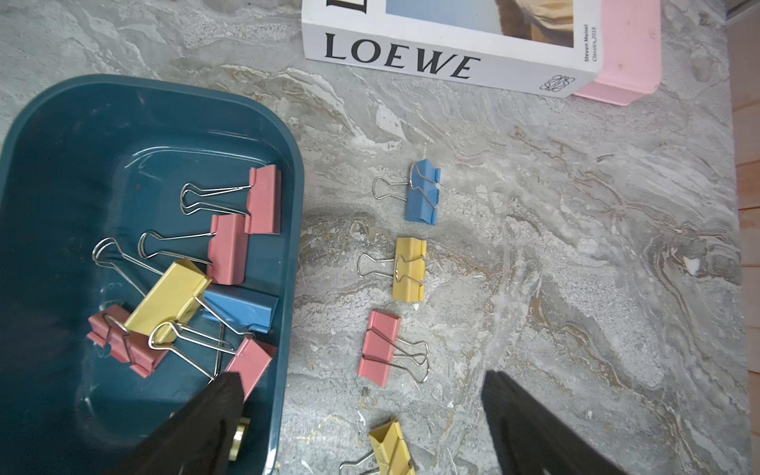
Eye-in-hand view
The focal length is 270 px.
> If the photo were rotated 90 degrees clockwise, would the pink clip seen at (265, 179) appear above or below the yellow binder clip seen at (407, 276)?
Above
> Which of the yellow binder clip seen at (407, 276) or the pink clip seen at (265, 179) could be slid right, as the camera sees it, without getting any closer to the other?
The yellow binder clip
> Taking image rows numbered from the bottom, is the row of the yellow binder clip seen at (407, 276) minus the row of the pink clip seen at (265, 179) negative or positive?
Negative
